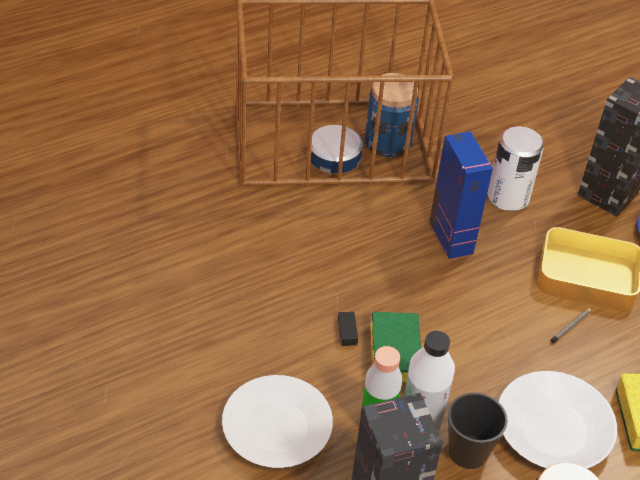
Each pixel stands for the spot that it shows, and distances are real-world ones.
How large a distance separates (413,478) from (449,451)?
17.9cm

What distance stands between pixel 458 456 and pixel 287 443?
0.21 metres

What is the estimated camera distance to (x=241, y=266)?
165.6 cm

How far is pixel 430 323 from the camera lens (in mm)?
1603

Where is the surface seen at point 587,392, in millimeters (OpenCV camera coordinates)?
(353, 201, 1512)

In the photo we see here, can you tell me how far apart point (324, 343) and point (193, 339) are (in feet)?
0.59

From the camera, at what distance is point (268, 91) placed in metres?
1.88

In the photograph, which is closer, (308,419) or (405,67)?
(308,419)

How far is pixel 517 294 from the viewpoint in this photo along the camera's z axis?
164.9 centimetres

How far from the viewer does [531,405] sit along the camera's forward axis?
151.1 centimetres

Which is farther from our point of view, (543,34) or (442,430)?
(543,34)

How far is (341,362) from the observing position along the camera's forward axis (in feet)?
5.08

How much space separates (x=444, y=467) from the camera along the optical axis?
1443 mm

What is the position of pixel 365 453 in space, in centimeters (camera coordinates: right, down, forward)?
(5.1, 24.0, 129.1)

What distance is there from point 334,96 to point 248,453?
28.57 inches

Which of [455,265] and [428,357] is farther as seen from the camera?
[455,265]

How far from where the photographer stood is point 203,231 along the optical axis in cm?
169.9
